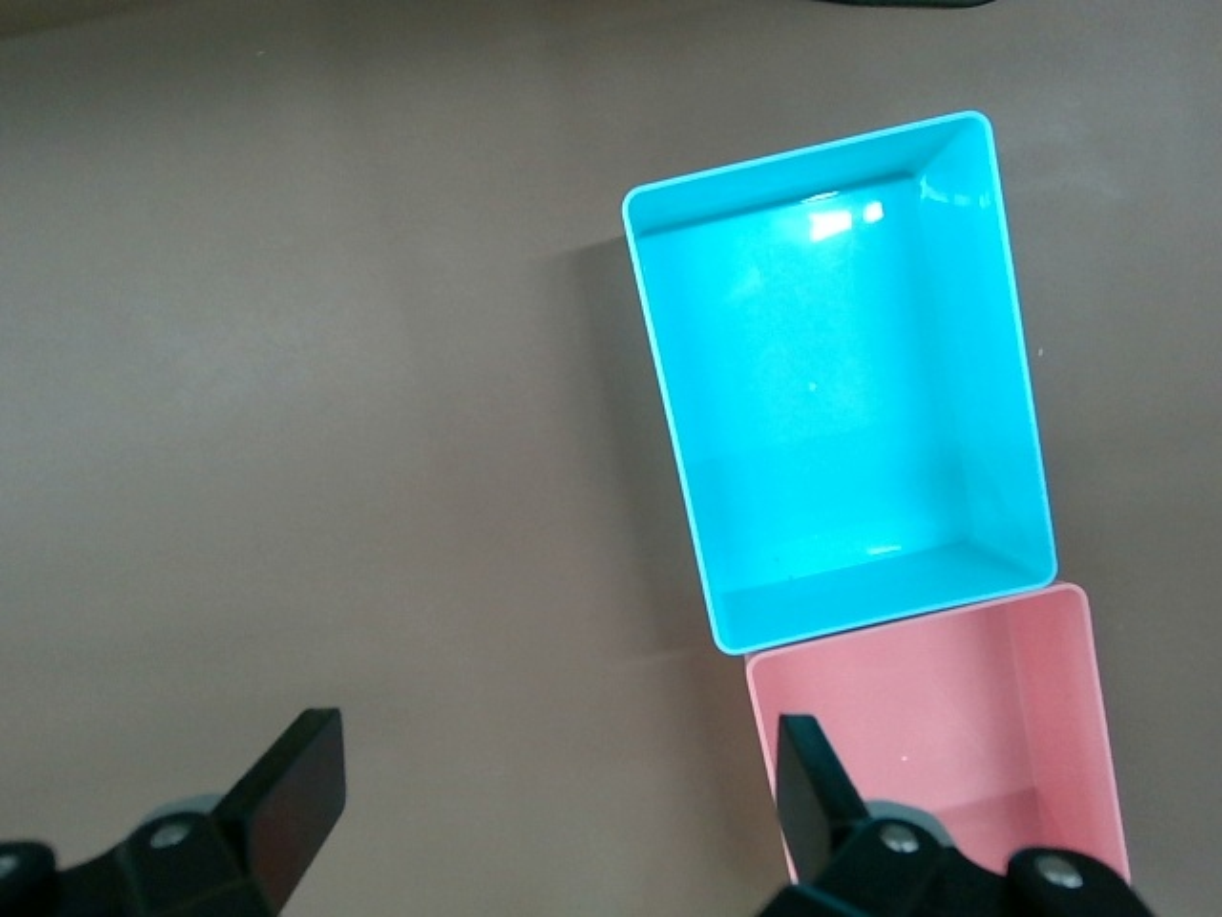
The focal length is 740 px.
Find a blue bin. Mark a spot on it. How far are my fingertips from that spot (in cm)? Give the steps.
Where the fingertips would meet: at (566, 730), depth ~ 16.4 cm
Blue bin: at (829, 295), depth ~ 57.9 cm
Ahead = object depth - fingertip depth = 57.9 - 16.4 = 41.5 cm
Right of the fingertips ~ 17.9 cm
Down from the fingertips ~ -19.0 cm
Straight-line distance = sqrt(ahead**2 + right**2 + down**2) = sqrt(41.5**2 + 17.9**2 + (-19.0)**2) = 49.0 cm
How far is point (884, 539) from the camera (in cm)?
60.4
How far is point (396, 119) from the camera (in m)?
0.567
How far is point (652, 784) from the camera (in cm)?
63.1
